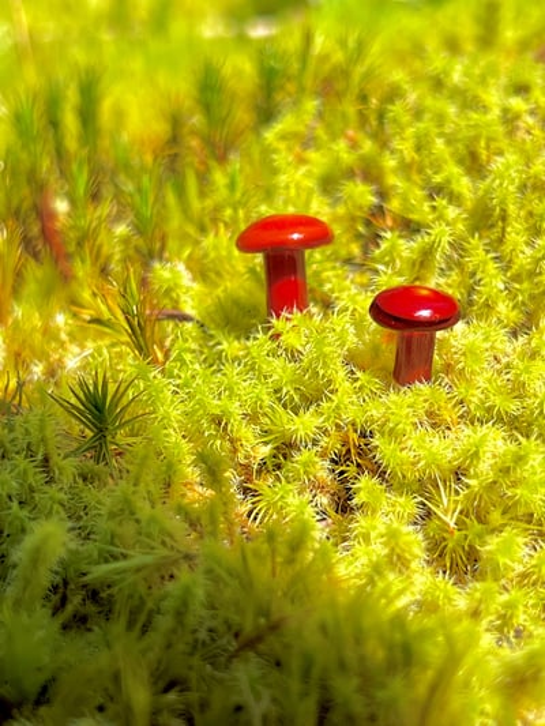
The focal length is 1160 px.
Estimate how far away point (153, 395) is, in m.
0.24
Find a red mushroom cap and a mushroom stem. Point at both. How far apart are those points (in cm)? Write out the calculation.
Red mushroom cap: pixel (285, 233), depth ≈ 24.4 cm
Mushroom stem: pixel (285, 281), depth ≈ 25.7 cm
Difference across the image ≈ 0.9 cm
Depth difference = 25.7 - 24.4 = 1.3 cm
Distance = sqrt(difference across the image^2 + depth difference^2) = sqrt(0.9^2 + 1.3^2) = 1.6 cm
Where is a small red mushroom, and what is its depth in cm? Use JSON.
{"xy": [285, 256], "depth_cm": 25.4}
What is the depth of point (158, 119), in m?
0.33
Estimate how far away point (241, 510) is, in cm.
23.5
